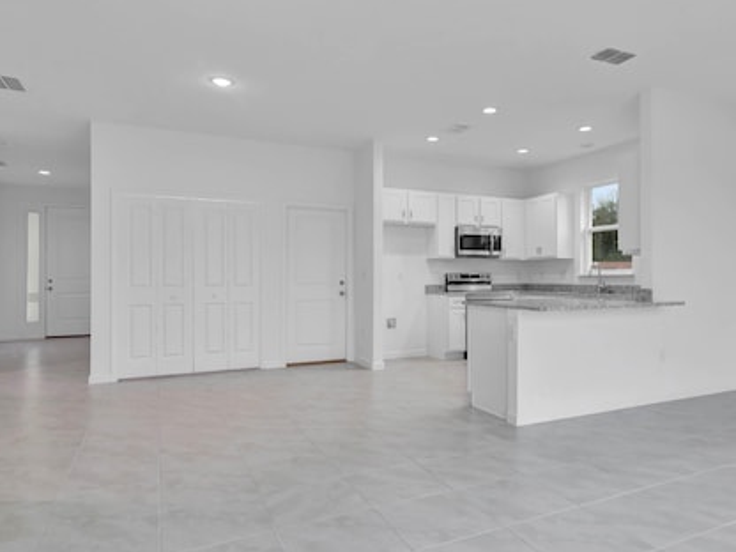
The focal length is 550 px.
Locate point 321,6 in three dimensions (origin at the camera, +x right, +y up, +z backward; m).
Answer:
(-0.26, 1.61, -3.42)

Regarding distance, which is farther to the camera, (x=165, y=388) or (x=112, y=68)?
(x=165, y=388)

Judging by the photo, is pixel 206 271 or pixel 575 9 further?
pixel 206 271

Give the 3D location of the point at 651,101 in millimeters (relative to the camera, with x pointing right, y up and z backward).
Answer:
(2416, 1480, -4443)

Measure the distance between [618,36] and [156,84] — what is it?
11.9 ft

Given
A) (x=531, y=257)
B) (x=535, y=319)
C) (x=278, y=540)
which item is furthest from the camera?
(x=531, y=257)

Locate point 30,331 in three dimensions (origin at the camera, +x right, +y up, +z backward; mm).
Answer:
(-5763, -993, -10371)

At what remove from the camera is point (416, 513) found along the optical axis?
7.76 ft

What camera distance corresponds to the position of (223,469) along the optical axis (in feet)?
10.1

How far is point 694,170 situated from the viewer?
14.9ft

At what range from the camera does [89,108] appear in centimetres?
561

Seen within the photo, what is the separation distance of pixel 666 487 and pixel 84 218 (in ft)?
34.9

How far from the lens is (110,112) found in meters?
5.71

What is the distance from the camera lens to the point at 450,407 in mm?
4395

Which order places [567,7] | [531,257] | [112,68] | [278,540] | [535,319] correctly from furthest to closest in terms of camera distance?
[531,257], [112,68], [535,319], [567,7], [278,540]

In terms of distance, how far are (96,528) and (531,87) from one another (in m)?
4.26

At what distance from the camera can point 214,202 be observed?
6506 millimetres

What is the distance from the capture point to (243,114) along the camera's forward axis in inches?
222

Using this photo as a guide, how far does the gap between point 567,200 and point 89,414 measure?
594 centimetres

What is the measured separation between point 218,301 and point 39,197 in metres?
5.74

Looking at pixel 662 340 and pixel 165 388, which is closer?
pixel 662 340

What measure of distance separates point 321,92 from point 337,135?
1.36 meters

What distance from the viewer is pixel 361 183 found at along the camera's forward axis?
6.87 m
